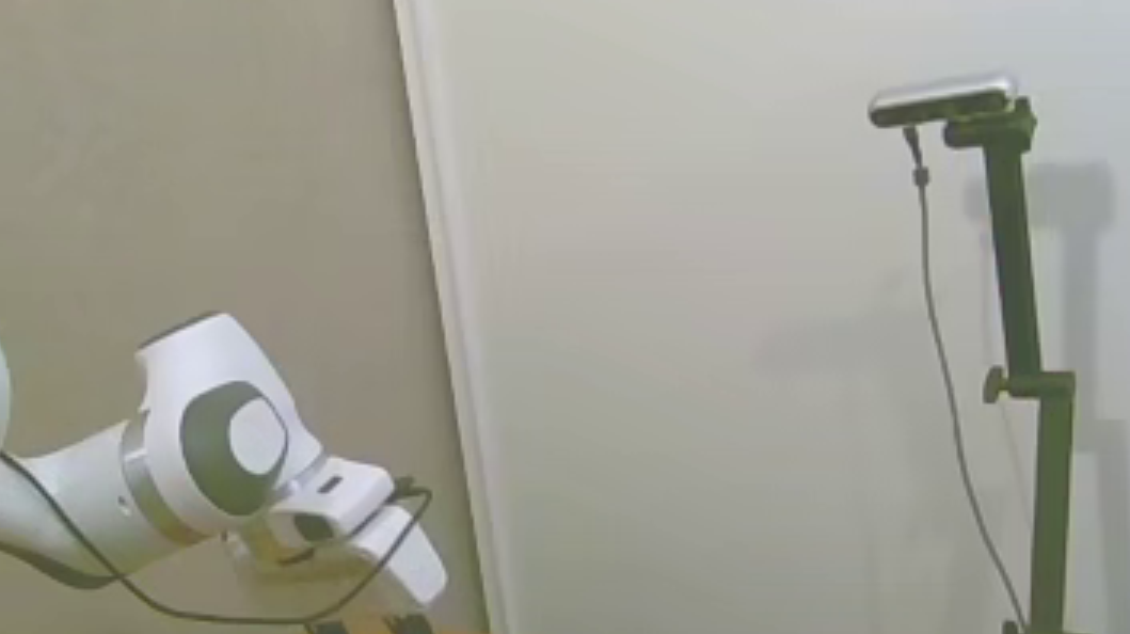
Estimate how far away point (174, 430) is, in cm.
79.9
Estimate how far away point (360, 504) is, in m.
0.89
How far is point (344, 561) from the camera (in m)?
0.93
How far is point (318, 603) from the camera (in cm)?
97.4
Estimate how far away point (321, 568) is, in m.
0.95
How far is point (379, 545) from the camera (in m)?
0.89
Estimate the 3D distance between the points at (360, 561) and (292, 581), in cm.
8.6
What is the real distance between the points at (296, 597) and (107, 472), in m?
0.22
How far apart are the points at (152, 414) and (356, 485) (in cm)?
15.4
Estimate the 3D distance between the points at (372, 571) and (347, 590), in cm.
4.2
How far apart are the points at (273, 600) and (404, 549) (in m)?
0.17
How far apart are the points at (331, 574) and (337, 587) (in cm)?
1.1
